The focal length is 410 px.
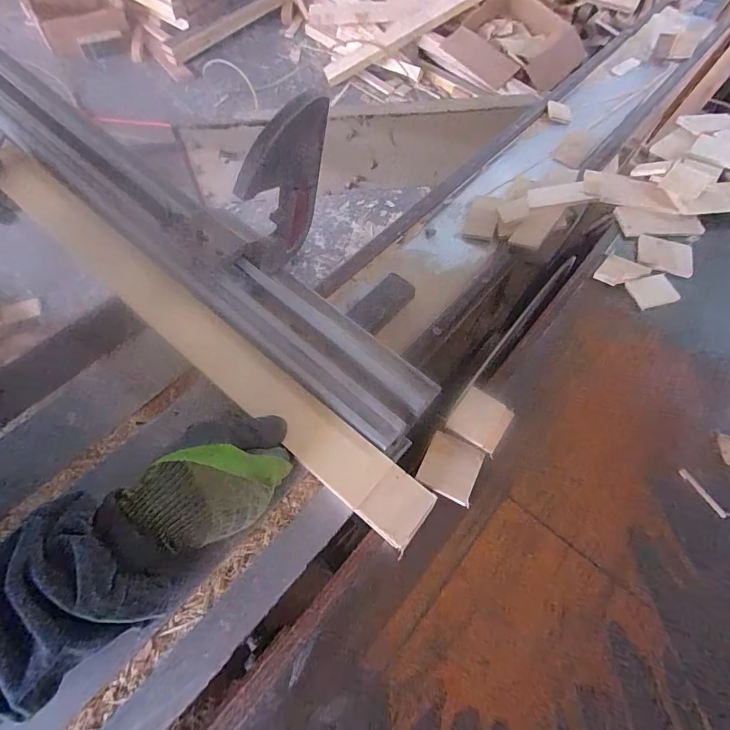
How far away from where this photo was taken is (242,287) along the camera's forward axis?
1.382ft

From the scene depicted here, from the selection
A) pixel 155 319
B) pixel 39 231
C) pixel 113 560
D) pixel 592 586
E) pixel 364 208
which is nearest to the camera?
pixel 113 560

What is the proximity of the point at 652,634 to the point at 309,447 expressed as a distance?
1.060 feet

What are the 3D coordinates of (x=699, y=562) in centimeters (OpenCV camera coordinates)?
(29.9, 17.6, 37.0)

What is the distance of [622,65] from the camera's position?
1081 millimetres

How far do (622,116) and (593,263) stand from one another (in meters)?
0.682

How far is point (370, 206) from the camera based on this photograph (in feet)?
6.074

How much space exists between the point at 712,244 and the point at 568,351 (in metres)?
0.307

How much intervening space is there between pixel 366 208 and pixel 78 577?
1815 mm

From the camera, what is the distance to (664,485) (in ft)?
1.331

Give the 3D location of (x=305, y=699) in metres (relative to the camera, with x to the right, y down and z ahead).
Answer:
(-0.045, 0.251, 0.311)

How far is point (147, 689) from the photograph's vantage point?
312mm

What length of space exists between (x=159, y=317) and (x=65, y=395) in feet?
0.405

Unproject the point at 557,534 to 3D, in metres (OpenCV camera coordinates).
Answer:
(0.174, 0.153, 0.374)

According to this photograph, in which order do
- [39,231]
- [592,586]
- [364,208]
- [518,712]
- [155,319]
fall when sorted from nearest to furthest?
1. [518,712]
2. [592,586]
3. [155,319]
4. [39,231]
5. [364,208]

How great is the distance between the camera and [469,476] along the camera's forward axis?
382mm

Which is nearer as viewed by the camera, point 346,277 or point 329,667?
point 329,667

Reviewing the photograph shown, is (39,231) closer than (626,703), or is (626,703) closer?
(626,703)

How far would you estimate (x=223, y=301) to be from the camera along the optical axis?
417mm

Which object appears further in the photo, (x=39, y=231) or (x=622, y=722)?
(x=39, y=231)

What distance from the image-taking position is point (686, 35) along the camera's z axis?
1.143 metres

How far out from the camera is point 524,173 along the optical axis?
83.1cm

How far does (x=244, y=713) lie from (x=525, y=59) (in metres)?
2.929
